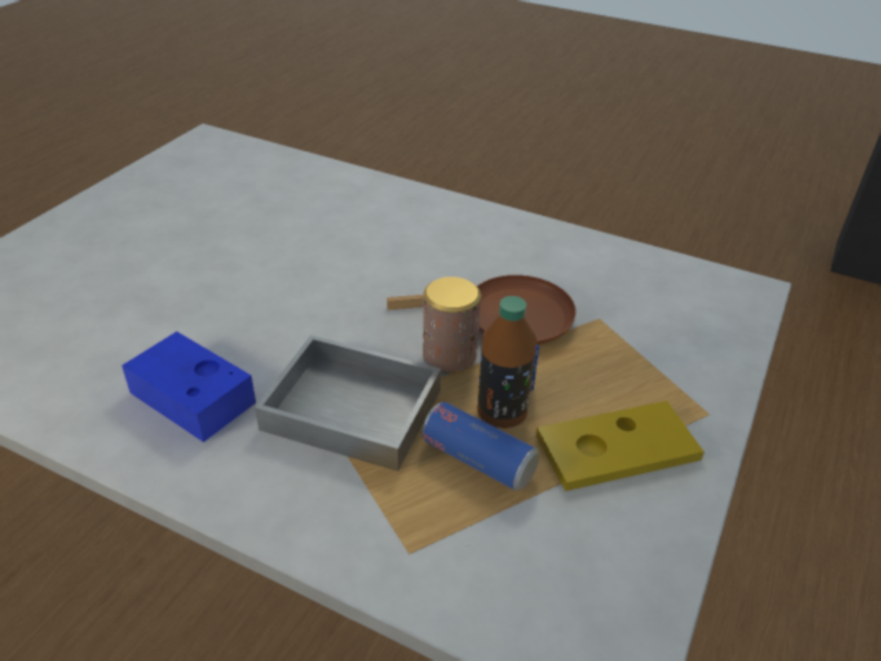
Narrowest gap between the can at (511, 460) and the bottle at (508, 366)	31 mm
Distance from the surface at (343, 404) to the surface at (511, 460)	240 mm
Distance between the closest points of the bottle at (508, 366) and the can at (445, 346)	52 mm
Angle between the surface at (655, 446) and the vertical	90°
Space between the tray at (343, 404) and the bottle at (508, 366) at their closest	53 mm
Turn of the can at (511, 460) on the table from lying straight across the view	35°
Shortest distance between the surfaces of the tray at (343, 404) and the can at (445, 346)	32 mm
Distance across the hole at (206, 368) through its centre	31 mm
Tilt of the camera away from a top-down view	51°
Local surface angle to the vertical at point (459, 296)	90°
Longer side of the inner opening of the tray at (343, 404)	170 mm
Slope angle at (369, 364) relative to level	89°
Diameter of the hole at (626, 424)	25 mm
